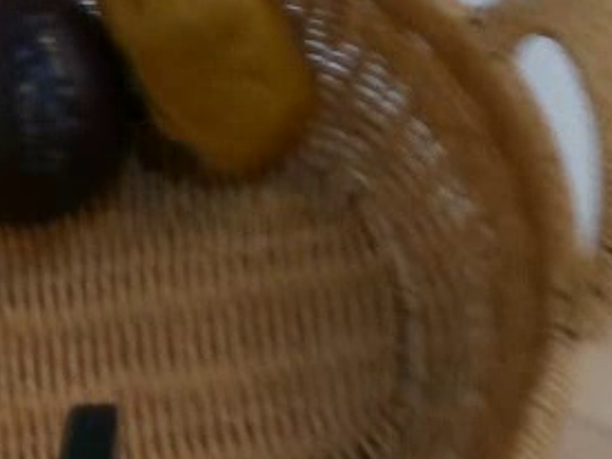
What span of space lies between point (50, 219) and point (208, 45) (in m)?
0.082

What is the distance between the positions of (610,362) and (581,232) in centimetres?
8.7

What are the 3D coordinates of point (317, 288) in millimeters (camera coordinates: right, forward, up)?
(4, 459, -20)

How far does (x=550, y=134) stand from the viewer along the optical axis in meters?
0.402

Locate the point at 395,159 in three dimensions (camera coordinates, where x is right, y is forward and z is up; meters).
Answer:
(0.031, 0.471, 0.024)

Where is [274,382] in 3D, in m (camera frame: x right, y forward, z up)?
(-0.010, 0.445, -0.050)

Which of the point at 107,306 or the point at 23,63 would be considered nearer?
the point at 23,63

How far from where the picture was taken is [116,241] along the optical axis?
472mm

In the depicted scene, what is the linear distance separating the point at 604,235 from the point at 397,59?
0.119 m

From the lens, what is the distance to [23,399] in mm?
446

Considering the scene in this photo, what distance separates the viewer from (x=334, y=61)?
47.5 centimetres

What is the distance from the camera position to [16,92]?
0.419m

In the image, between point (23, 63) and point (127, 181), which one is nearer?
point (23, 63)

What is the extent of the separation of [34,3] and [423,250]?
0.504 ft

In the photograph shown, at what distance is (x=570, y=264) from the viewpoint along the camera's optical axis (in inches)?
14.80

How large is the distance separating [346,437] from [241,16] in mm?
139

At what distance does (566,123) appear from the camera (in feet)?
1.667

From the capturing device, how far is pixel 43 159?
426mm

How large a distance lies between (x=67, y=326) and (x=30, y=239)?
0.037 meters

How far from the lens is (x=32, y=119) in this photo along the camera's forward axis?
42.1cm
